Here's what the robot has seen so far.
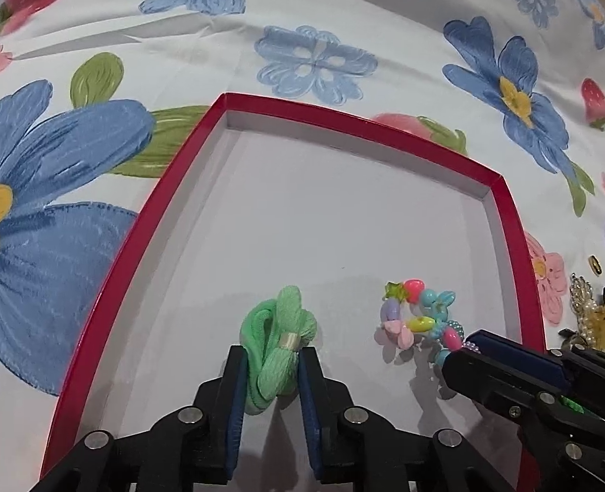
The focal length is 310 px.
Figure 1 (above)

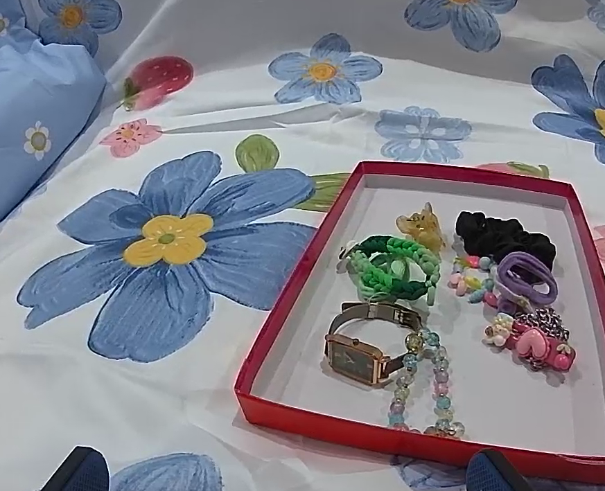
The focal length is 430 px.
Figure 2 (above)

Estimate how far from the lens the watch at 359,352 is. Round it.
Measured from the camera, the watch at 359,352 is 9 inches away.
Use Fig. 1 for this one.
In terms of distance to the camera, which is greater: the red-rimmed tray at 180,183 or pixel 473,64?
Of the red-rimmed tray at 180,183 and pixel 473,64, the more remote from the camera is pixel 473,64.
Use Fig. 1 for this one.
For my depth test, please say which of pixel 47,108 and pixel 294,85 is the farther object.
Depth comparison of pixel 47,108 and pixel 294,85: the farther is pixel 294,85.
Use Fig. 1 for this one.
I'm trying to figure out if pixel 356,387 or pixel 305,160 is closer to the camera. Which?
Of the two, pixel 356,387 and pixel 305,160, the one nearest the camera is pixel 356,387.
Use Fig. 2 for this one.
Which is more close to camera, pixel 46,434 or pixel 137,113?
Comparing how far pixel 46,434 and pixel 137,113 are from the camera, the nearer is pixel 46,434.
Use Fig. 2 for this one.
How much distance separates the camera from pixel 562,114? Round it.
The camera depth at pixel 562,114 is 20 inches.
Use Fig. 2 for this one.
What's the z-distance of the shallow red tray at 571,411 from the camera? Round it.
The distance between the lens and the shallow red tray at 571,411 is 8 inches.
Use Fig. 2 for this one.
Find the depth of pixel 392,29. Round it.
From the lens, pixel 392,29 is about 21 inches away.
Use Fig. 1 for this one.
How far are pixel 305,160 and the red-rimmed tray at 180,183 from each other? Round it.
The actual distance between pixel 305,160 and the red-rimmed tray at 180,183 is close to 3 inches.
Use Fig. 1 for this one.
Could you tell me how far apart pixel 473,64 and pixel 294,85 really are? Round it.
Measured point to point, pixel 473,64 and pixel 294,85 are 11 inches apart.
